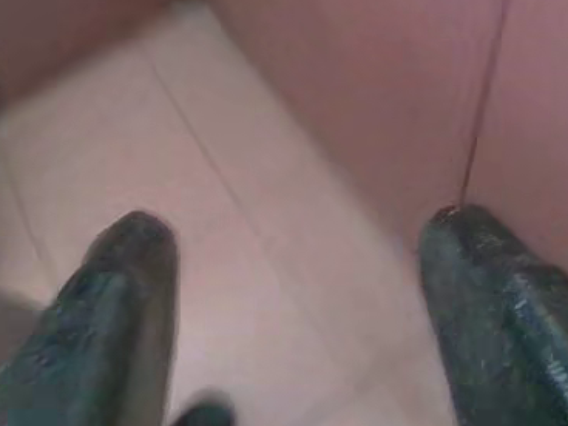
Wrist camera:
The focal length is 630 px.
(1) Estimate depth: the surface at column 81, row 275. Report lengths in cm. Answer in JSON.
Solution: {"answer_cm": 7.6}
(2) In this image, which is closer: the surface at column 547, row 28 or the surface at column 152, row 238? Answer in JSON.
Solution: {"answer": "surface at column 152, row 238"}
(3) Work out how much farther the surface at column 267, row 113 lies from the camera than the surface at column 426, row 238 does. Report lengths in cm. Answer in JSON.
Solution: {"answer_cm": 85.1}
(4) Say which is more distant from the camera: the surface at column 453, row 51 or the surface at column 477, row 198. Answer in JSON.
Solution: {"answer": "surface at column 477, row 198"}
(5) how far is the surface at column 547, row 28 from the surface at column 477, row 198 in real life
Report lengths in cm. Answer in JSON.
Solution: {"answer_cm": 19.8}
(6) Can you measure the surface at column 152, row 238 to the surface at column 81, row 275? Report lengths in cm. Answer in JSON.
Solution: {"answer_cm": 1.4}
